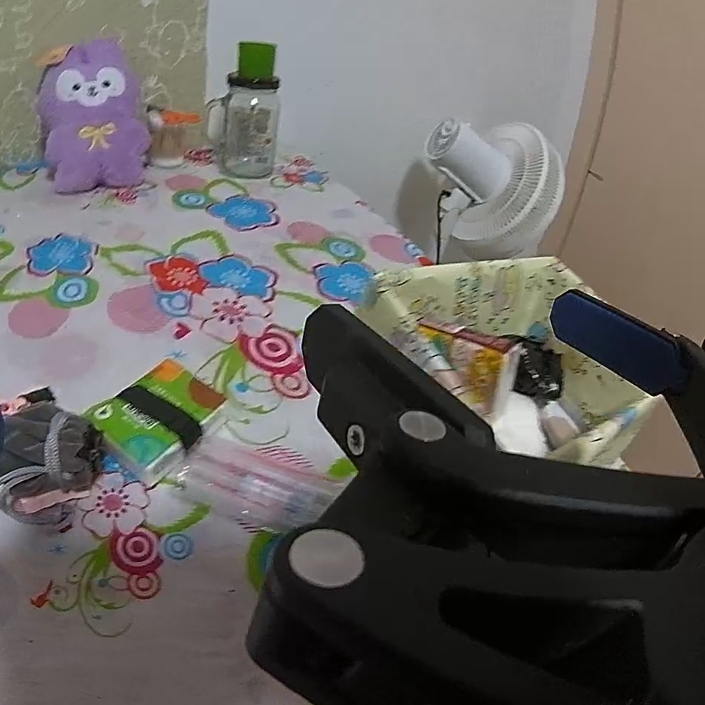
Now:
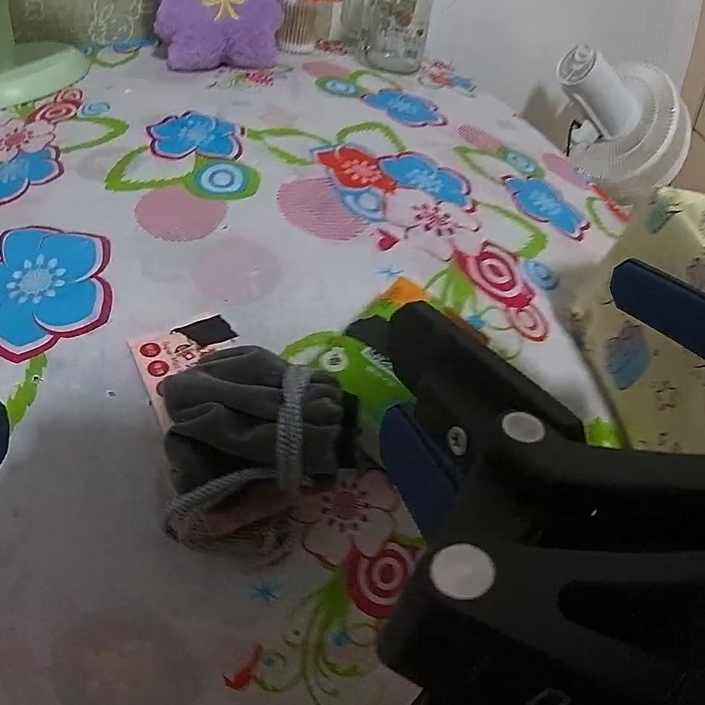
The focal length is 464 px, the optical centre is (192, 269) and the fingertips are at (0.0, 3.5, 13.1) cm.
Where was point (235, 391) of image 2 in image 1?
[28, 425]
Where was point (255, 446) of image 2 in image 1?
[36, 454]
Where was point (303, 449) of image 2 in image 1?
[59, 455]
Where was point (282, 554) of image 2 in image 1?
[66, 526]
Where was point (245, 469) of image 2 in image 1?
[31, 466]
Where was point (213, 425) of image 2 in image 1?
[15, 442]
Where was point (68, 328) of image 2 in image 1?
out of view
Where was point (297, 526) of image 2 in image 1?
[79, 512]
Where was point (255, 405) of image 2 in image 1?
[38, 432]
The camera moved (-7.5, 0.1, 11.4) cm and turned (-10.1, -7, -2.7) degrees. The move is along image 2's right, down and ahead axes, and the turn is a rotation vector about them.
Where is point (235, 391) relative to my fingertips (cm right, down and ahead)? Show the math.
Same point in image 1: (28, 425)
Lens distortion: too large to triangulate
Estimated depth: about 13.4 cm
Right of the camera = (x - centre x) * depth / focal length = (235 - 192) * 13.4 / 464 = 1.2 cm
Down from the camera = (y - centre y) * depth / focal length = (391 - 269) * 13.4 / 464 = 3.5 cm
Offset = (right, down, depth) - fingertips = (1.2, 3.5, 13.4) - (0.0, 3.5, 13.1) = (1.2, 0.0, 0.3) cm
Would the fingertips close on that exact spot? yes
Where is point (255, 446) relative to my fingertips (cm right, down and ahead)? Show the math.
Same point in image 1: (36, 454)
Lens distortion: too large to triangulate
Estimated depth: about 12.3 cm
Right of the camera: about 1.8 cm
Down from the camera: about 5.0 cm
Offset = (right, down, depth) - fingertips = (1.8, 5.0, 12.3) - (0.0, 3.5, 13.1) = (1.8, 1.5, -0.8) cm
Would the fingertips close on that exact spot? maybe
